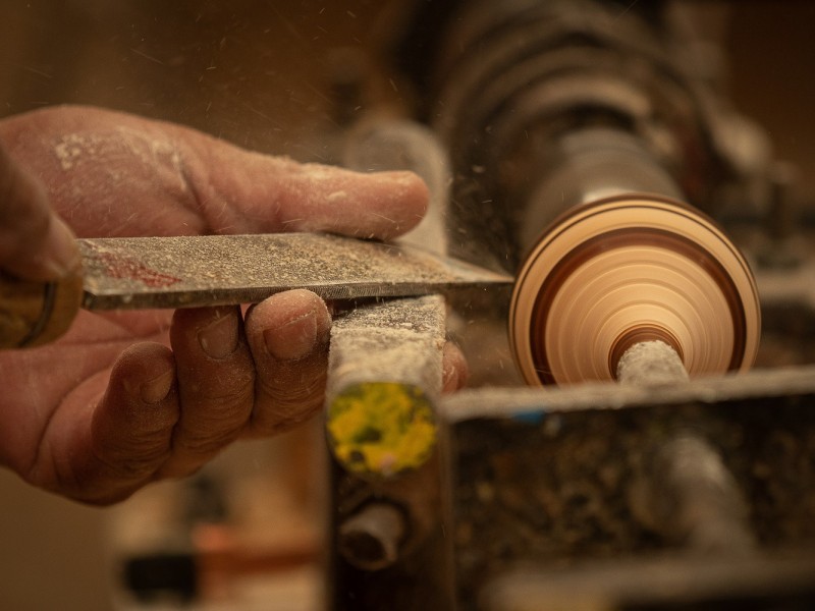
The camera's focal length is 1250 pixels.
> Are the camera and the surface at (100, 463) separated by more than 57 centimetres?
no
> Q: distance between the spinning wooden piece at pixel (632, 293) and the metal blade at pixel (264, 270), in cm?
Somewhere around 9.9 centimetres.
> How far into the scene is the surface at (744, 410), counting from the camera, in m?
0.250 metres or so.
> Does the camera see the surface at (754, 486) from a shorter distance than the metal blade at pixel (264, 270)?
yes
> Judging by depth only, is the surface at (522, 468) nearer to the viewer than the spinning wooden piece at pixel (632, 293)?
yes
